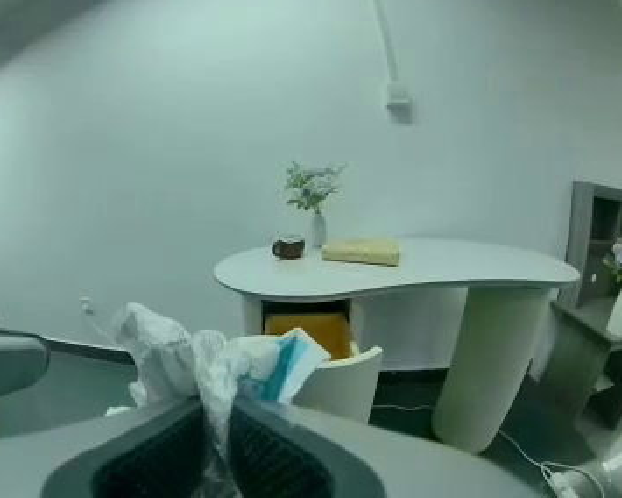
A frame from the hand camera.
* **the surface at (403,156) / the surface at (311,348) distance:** 118 cm
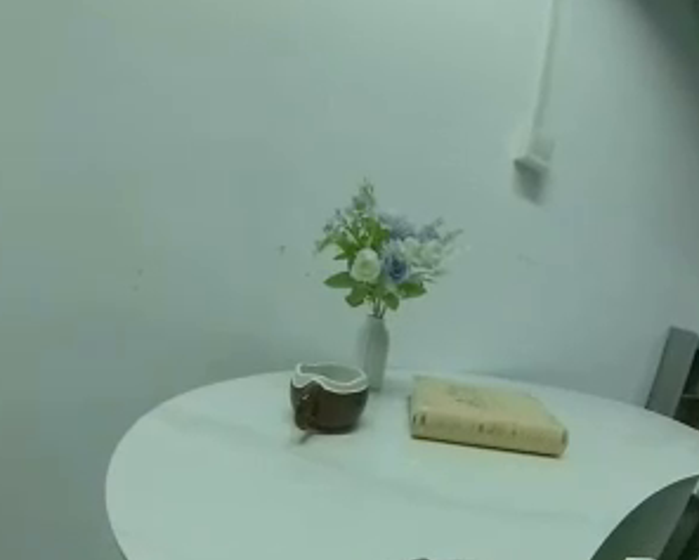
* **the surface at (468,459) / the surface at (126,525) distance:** 36 cm
